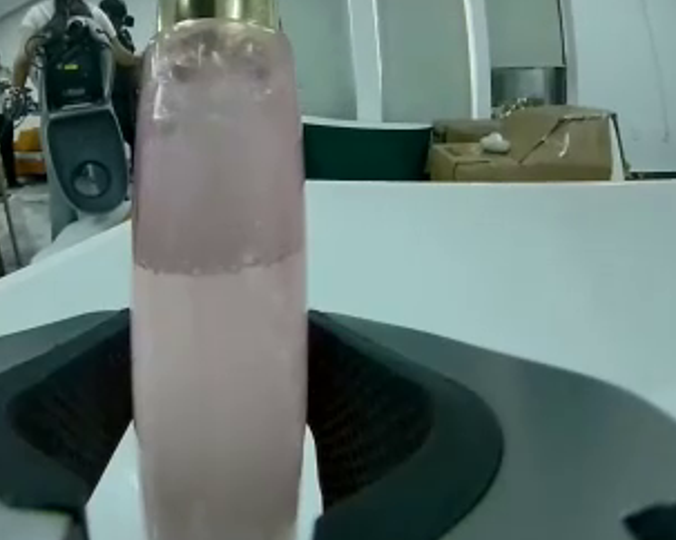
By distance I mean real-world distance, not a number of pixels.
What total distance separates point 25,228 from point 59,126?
4.722 ft

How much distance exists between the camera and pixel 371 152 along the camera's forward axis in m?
2.23

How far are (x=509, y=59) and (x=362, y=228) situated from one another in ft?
9.31

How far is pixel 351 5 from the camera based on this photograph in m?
2.29

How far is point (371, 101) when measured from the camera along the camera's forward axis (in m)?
2.62

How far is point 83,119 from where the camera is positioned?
93.2cm

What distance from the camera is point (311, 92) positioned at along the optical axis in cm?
273.8

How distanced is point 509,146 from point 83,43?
1.96 meters

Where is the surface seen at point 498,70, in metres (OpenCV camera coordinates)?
(1.418, -1.486, 2.461)

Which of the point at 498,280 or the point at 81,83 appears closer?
the point at 498,280

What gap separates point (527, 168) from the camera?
4.615 feet

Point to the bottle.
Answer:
(217, 346)

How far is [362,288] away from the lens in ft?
1.22

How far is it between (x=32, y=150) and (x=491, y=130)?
4.89 m

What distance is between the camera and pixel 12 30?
2381mm

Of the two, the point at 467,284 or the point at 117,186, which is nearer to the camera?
the point at 467,284

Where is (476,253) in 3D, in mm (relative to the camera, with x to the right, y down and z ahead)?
(171, -15, 436)

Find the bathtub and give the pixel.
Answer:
[585, 259]

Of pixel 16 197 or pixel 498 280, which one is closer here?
pixel 498 280
